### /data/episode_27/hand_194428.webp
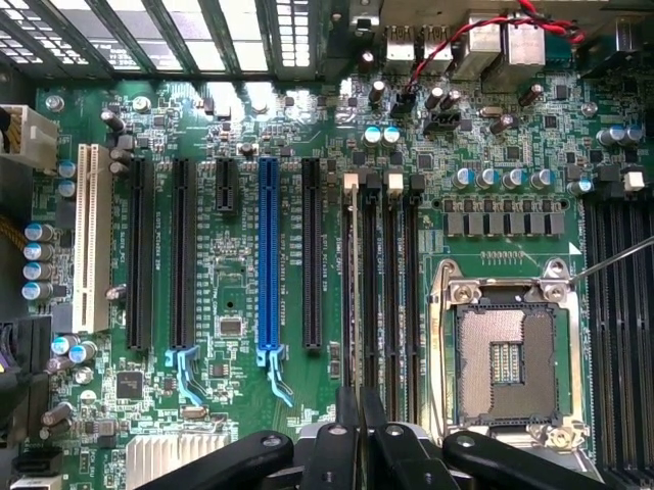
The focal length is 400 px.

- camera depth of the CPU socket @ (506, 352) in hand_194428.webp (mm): 198
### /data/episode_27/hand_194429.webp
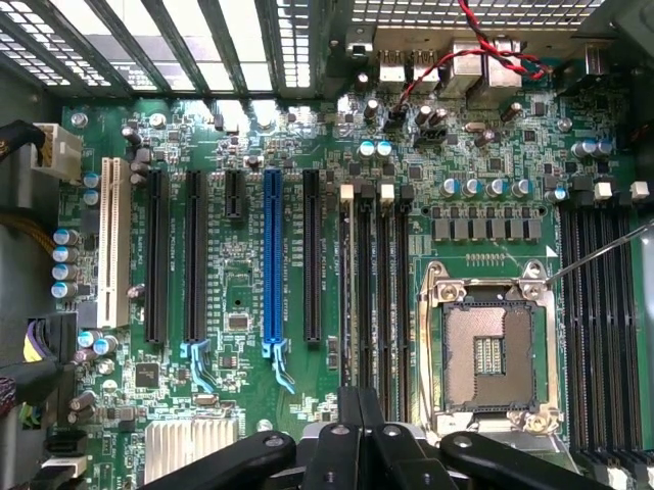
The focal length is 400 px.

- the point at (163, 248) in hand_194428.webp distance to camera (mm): 196
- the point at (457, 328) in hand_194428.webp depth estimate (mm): 198
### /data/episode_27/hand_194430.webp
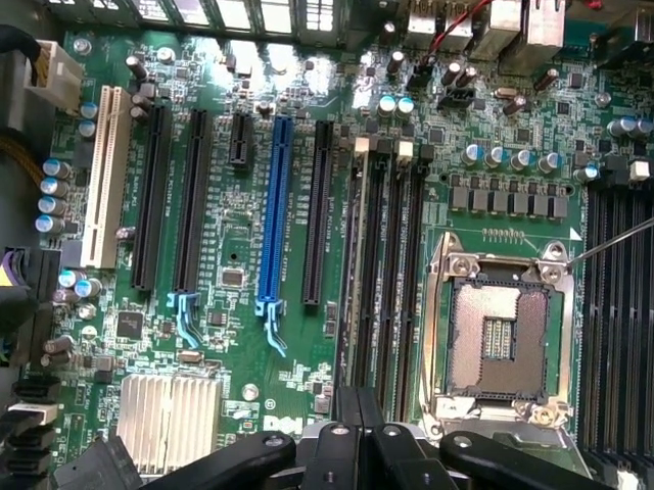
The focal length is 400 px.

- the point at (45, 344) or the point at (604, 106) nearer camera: point at (45, 344)
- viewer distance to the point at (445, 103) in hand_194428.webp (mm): 199
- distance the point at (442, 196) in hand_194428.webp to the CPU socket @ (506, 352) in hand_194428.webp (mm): 84
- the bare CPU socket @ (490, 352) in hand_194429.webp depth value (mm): 219
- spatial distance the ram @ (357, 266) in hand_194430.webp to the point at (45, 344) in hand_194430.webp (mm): 150
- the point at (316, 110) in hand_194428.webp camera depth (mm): 204
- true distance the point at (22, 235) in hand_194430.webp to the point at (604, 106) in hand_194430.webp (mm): 303
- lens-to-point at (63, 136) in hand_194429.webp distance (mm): 198
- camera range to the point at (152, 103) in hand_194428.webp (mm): 200
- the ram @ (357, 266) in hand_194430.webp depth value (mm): 202
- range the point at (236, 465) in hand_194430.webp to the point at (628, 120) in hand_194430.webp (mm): 239
